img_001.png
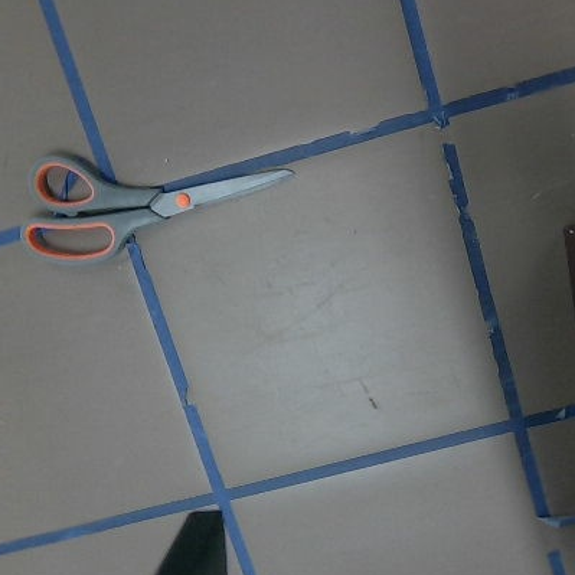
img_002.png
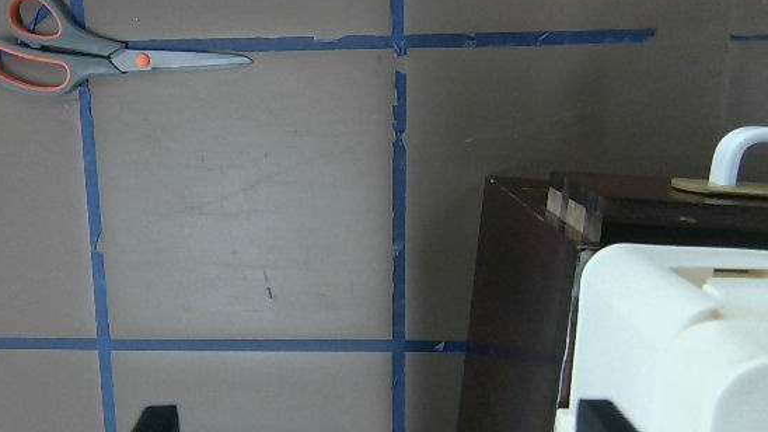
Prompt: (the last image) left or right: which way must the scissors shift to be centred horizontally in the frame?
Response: right

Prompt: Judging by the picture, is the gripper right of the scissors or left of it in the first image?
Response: right

